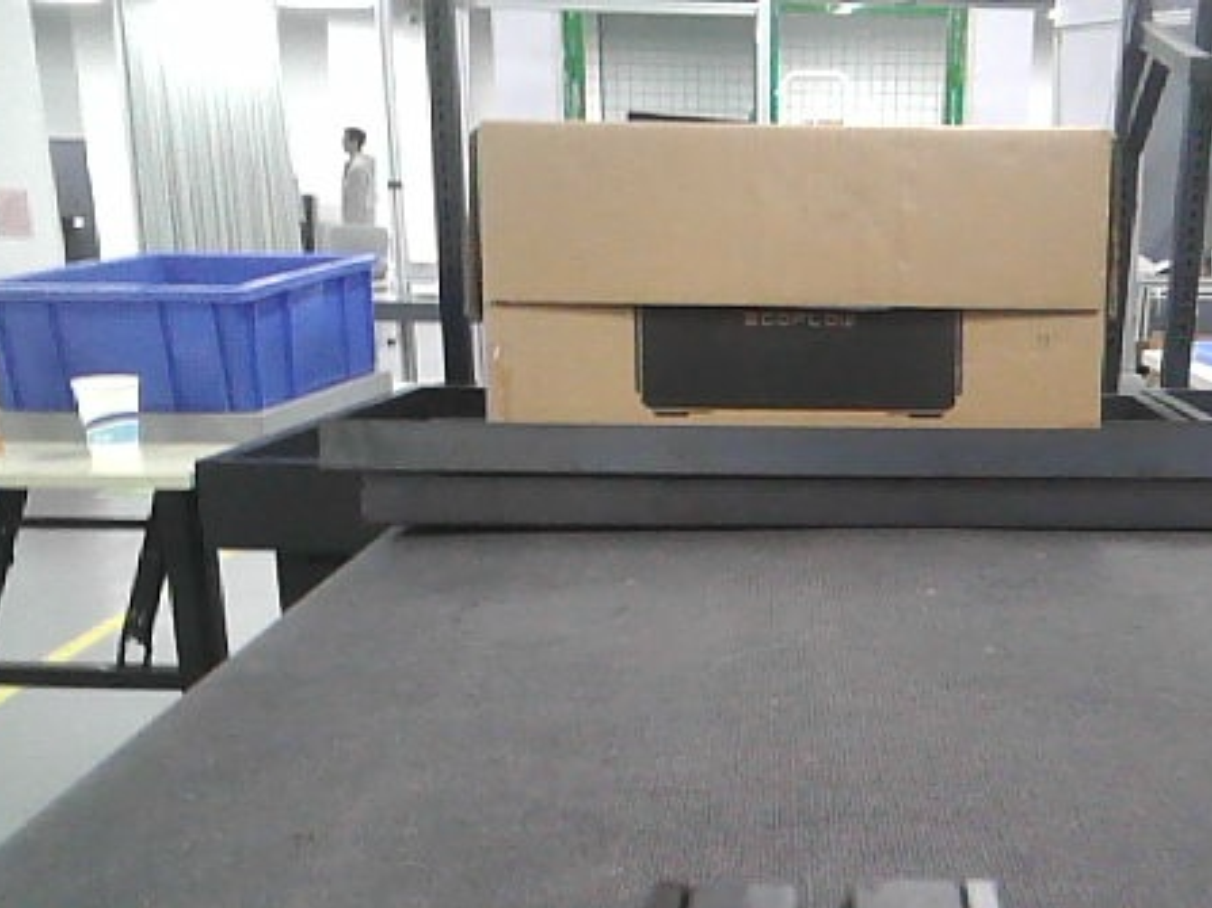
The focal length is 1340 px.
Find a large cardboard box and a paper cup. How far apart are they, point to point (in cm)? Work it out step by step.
Large cardboard box: at (676, 269), depth ≈ 92.6 cm
Paper cup: at (104, 394), depth ≈ 135.1 cm
Difference across the image ≈ 61.0 cm
Depth difference = 135.1 - 92.6 = 42.5 cm
Distance = sqrt(difference across the image^2 + depth difference^2) = sqrt(61.0^2 + 42.5^2) = 74.3 cm
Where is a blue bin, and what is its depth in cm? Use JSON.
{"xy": [223, 332], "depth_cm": 141.2}
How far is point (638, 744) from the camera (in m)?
0.60
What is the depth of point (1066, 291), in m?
0.94
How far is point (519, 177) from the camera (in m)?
0.91
